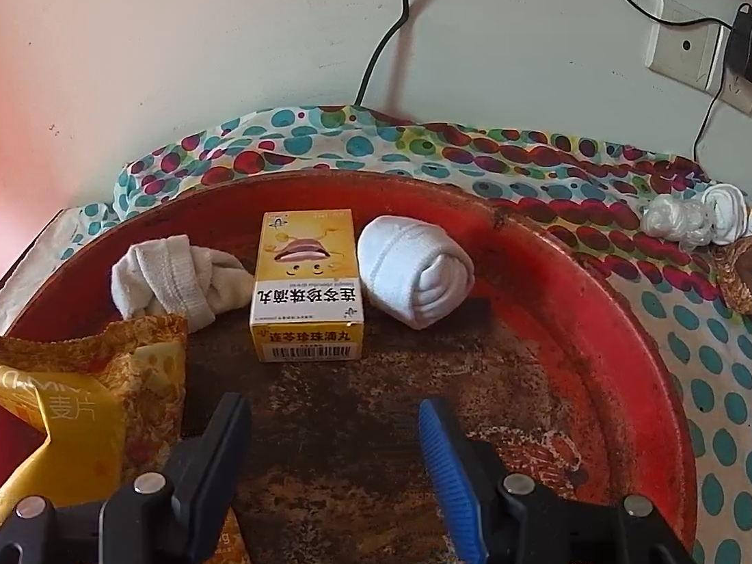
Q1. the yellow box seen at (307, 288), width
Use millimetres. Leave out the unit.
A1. 51

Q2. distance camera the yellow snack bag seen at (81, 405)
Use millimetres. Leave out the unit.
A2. 113

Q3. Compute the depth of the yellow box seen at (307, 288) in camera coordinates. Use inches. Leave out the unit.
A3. 7.7

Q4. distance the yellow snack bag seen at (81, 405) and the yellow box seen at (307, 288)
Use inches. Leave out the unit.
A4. 4.5

